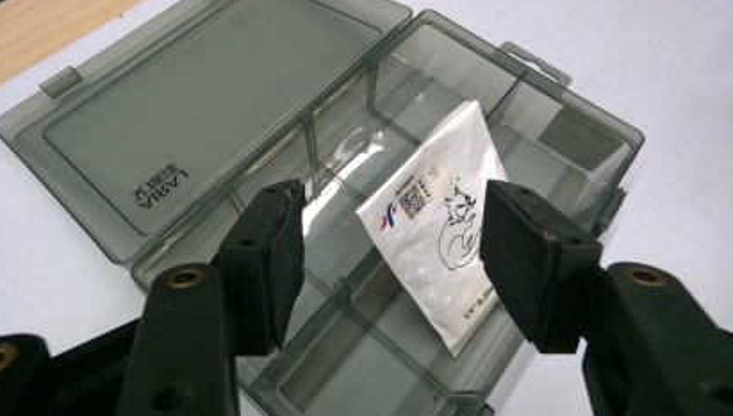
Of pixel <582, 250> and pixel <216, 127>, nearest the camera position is pixel <582, 250>.
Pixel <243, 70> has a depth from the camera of 23.5 cm.
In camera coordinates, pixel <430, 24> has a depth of 21.4 cm.
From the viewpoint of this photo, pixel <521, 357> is 17.7 cm away.
